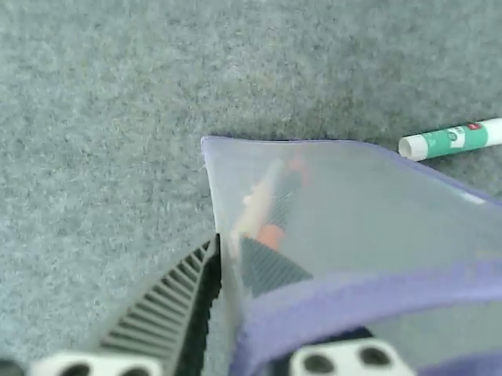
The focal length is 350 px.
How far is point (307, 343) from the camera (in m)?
0.064
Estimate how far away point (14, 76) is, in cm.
27.4
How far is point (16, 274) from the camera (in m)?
0.267
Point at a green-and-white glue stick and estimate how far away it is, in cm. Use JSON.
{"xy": [478, 135], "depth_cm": 26.7}
